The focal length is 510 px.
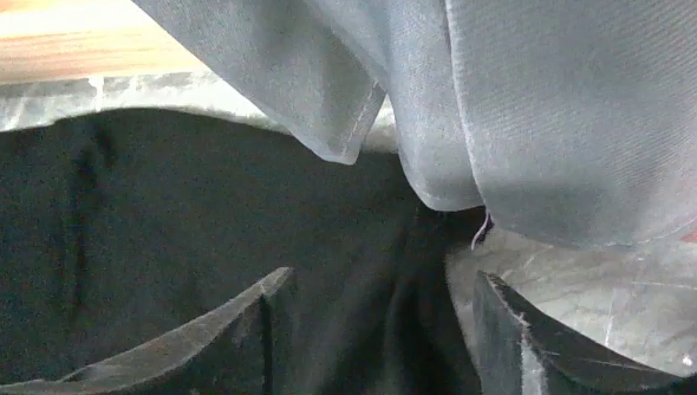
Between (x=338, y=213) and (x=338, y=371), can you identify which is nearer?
(x=338, y=371)

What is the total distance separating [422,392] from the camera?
26.3 cm

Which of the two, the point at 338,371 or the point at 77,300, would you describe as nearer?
the point at 338,371

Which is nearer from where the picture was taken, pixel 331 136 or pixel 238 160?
pixel 331 136

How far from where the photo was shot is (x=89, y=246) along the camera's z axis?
0.334 metres

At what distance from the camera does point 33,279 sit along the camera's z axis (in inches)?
13.25

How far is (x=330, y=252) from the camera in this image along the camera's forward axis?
297 millimetres

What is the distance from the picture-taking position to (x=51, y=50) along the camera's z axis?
339 millimetres

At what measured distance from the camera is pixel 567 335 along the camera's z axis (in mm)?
89

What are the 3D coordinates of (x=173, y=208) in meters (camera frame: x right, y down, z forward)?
(-0.107, 0.007, 0.329)

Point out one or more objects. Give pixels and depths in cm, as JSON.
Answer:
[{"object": "cloth", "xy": [132, 213], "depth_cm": 33.4}]

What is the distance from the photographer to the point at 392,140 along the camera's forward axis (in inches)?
12.17

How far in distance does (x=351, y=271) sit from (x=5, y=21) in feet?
0.826

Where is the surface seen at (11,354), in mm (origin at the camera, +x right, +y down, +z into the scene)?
(-201, 95, 325)

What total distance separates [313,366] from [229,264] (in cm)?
7.9

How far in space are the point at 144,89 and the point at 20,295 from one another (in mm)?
150

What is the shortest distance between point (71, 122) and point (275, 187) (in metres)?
0.153

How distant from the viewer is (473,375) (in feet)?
0.857
